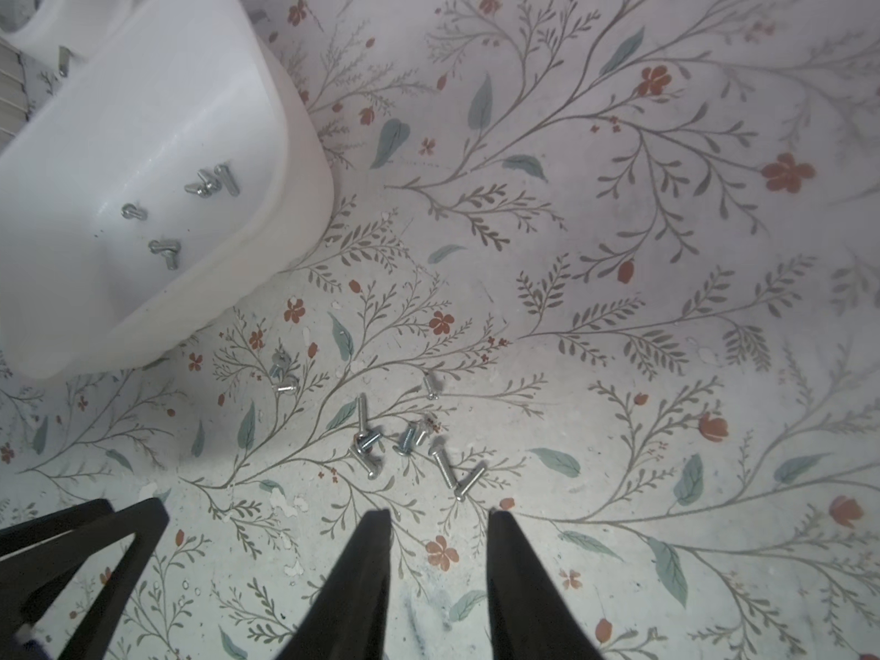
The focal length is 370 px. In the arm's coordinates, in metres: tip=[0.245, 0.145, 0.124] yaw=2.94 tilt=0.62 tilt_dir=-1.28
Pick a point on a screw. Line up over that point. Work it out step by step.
Screw: pixel (479, 471)
Where the gripper would land: (505, 438)
Error right in the image ≈ -0.013 m
Error up in the image ≈ -0.017 m
Image right, in the arm's axes = (cos(yaw), sin(yaw)) = (cos(2.94), sin(2.94)) = (-0.980, 0.200)
Image up, in the arm's axes = (-sin(yaw), cos(yaw)) = (-0.200, -0.980)
Move = error right × image right + error up × image up = -0.013 × (-0.980, 0.200) + (-0.017) × (-0.200, -0.980) = (0.016, 0.014) m
Target = tip + move = (0.245, 0.145) + (0.016, 0.014) = (0.261, 0.159) m
Length of the move = √(0.016² + 0.014²) = 0.021 m
Lined up before moving (within 0.02 m)? 0.021 ≥ 0.02, so no
